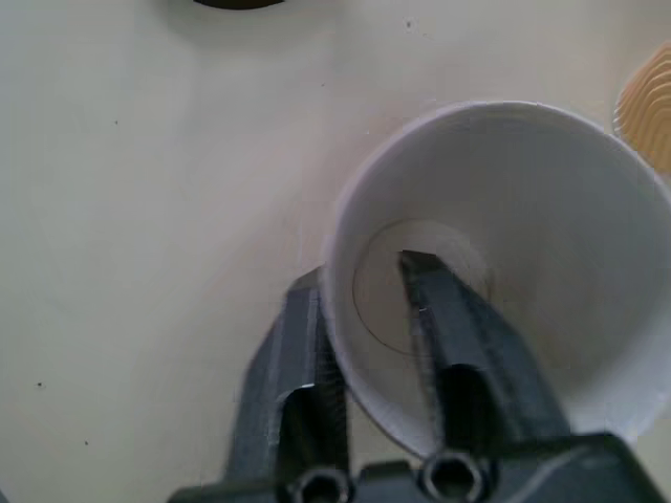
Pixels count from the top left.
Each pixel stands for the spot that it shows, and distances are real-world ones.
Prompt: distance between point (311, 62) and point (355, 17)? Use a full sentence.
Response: In the real scene, point (311, 62) and point (355, 17) are separated by 3 centimetres, point to point.

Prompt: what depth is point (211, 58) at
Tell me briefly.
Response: Point (211, 58) has a depth from the camera of 16 centimetres.

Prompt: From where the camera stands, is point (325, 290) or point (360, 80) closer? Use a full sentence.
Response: Comparing point (325, 290) and point (360, 80), the smaller distance from the camera belongs to point (325, 290).

